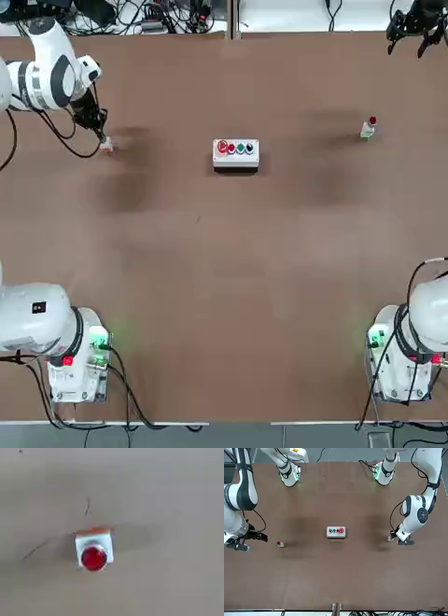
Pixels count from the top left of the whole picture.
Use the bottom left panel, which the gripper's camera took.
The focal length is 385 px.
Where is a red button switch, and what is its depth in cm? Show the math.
Pixel: (93, 550)
Edge pixels: (94, 544), (94, 570)
Apparent span = 570 - 544 = 26 px
Real span ≈ 2.5 cm
Distance from the camera = focal length * real span / apparent span = 385 * 2.5 / 26 = 37.0 cm
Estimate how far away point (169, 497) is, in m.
0.45
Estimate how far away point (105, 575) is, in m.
0.46
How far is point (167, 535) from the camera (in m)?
0.45
